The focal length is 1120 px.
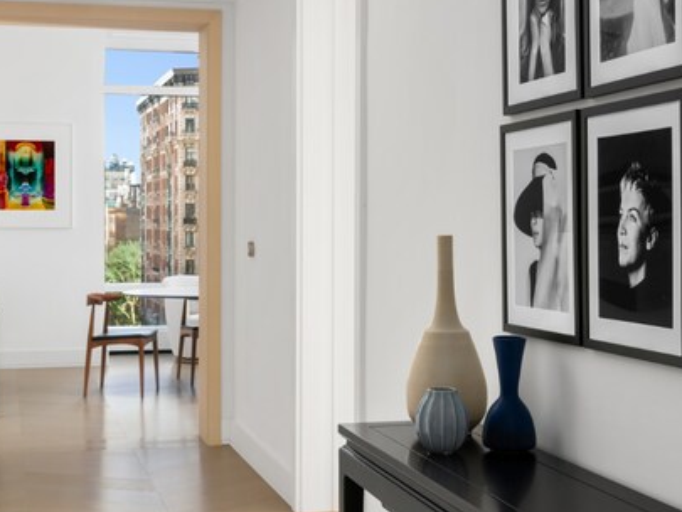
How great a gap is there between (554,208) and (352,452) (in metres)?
0.83

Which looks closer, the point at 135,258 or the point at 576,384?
the point at 576,384

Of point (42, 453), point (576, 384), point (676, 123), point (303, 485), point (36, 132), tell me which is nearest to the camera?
point (676, 123)

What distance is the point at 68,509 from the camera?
492cm

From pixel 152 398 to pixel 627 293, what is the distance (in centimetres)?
594

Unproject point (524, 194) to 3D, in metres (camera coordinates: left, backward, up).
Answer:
(-0.44, -2.70, 0.15)

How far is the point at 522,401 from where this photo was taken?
2.75 meters

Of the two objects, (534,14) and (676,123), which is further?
(534,14)

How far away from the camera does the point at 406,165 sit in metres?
3.59

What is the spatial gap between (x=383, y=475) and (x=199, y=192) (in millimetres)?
4026

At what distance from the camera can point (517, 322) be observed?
2.78 m

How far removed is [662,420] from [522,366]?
0.64 metres

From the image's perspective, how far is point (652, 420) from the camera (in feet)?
7.37

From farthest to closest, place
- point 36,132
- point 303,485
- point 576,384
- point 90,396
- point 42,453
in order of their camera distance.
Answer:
point 36,132 > point 90,396 > point 42,453 > point 303,485 > point 576,384

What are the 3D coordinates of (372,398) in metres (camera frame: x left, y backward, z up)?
(-0.11, -3.92, -0.50)

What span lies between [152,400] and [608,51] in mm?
5910

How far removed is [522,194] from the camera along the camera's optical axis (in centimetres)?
271

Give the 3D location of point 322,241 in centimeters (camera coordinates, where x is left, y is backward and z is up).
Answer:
(8, -505, 6)

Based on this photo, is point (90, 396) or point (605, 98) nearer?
point (605, 98)

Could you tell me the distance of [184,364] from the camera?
9.20 m

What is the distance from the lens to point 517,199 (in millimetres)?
2746

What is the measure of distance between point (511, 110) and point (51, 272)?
7334 mm

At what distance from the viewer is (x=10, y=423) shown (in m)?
6.86
